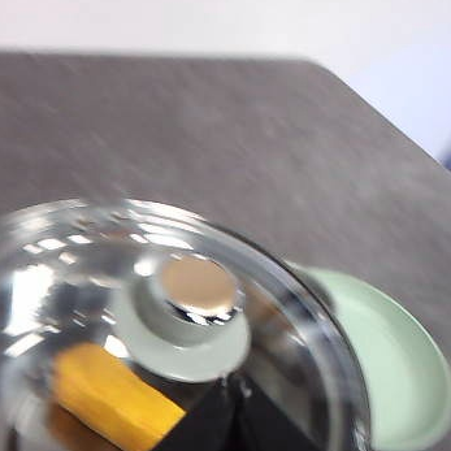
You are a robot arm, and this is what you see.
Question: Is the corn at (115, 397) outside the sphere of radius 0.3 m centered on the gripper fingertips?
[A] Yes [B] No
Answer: [B] No

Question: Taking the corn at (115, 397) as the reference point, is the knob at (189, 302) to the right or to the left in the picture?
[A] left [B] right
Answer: [B] right

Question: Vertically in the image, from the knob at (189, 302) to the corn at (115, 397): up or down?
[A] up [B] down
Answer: [B] down

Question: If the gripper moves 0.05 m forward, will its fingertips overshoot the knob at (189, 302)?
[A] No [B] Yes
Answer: [A] No

